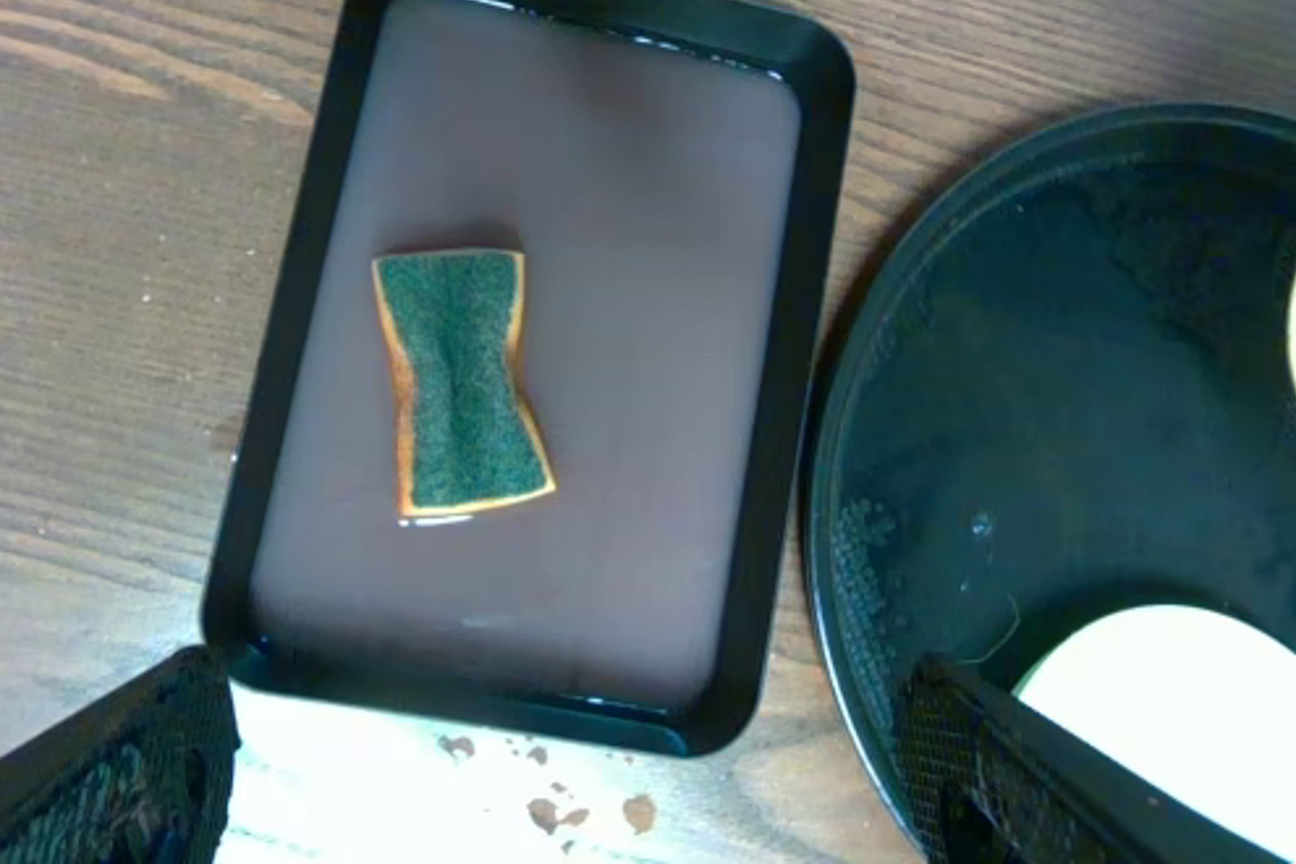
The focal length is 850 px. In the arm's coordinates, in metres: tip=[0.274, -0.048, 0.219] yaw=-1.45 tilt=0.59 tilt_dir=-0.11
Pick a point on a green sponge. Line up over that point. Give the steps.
Green sponge: pixel (464, 383)
Where the gripper would land: (467, 552)
Gap right in the picture ~ -0.003 m
Gap up in the picture ~ 0.061 m
Picture right, in the arm's axes = (cos(yaw), sin(yaw)) = (cos(-1.45), sin(-1.45)) = (0.121, -0.993)
Picture up, in the arm's axes = (-sin(yaw), cos(yaw)) = (0.993, 0.121)
Move = gap right * picture right + gap up * picture up = -0.003 * (0.121, -0.993) + 0.061 * (0.993, 0.121) = (0.060, 0.010) m
New position = tip + move = (0.274, -0.048) + (0.060, 0.010) = (0.334, -0.038) m
Distance to move = sqrt(0.060**2 + 0.010**2) = 0.061 m
Lined up to begin with (within 0.02 m)? 0.061 >= 0.02, so no
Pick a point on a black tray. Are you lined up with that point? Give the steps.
Black tray: pixel (1032, 367)
Where the gripper would land: (467, 552)
Gap right in the picture ~ 0.231 m
Gap up in the picture ~ 0.076 m
Picture right, in the arm's axes = (cos(yaw), sin(yaw)) = (cos(-1.45), sin(-1.45)) = (0.121, -0.993)
Picture up, in the arm's axes = (-sin(yaw), cos(yaw)) = (0.993, 0.121)
Move = gap right * picture right + gap up * picture up = 0.231 * (0.121, -0.993) + 0.076 * (0.993, 0.121) = (0.103, -0.220) m
New position = tip + move = (0.274, -0.048) + (0.103, -0.220) = (0.377, -0.268) m
Distance to move = sqrt(0.103**2 + (-0.220)**2) = 0.243 m
Lined up (within 0.02 m)? 0.243 >= 0.02, so no
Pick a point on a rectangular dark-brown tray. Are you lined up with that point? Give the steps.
Rectangular dark-brown tray: pixel (320, 263)
Where the gripper would land: (467, 552)
Gap right in the picture ~ -0.057 m
Gap up in the picture ~ 0.107 m
Picture right, in the arm's axes = (cos(yaw), sin(yaw)) = (cos(-1.45), sin(-1.45)) = (0.121, -0.993)
Picture up, in the arm's axes = (-sin(yaw), cos(yaw)) = (0.993, 0.121)
Move = gap right * picture right + gap up * picture up = -0.057 * (0.121, -0.993) + 0.107 * (0.993, 0.121) = (0.099, 0.070) m
New position = tip + move = (0.274, -0.048) + (0.099, 0.070) = (0.373, 0.022) m
Distance to move = sqrt(0.099**2 + 0.070**2) = 0.121 m
Lined up (within 0.02 m)? 0.121 >= 0.02, so no
